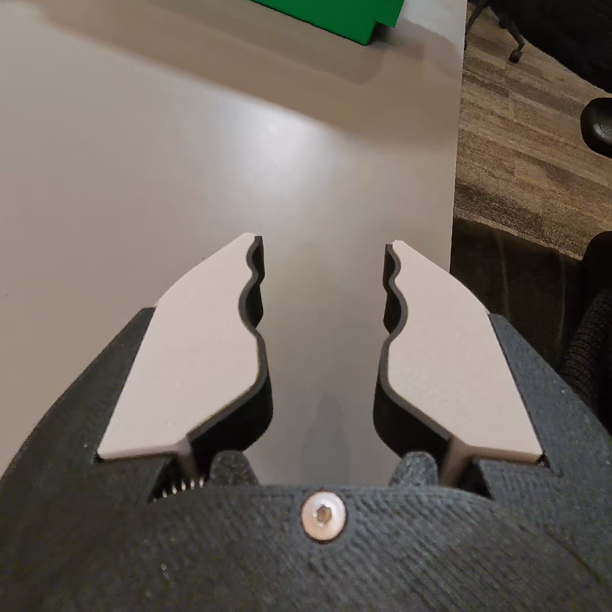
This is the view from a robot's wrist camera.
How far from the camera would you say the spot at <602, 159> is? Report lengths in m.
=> Approximately 1.619 meters
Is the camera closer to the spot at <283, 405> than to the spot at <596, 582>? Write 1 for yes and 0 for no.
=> 0
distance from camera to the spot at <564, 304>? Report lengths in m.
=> Approximately 0.306 meters
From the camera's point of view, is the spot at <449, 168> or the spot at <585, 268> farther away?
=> The spot at <585, 268>
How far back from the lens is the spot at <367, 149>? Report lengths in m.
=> Approximately 0.267 meters
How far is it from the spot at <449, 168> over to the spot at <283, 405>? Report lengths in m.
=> Approximately 0.225 meters
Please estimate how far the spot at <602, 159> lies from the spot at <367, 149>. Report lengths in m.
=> Approximately 2.045 meters
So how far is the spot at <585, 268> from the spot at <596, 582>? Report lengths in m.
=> Approximately 0.370 meters
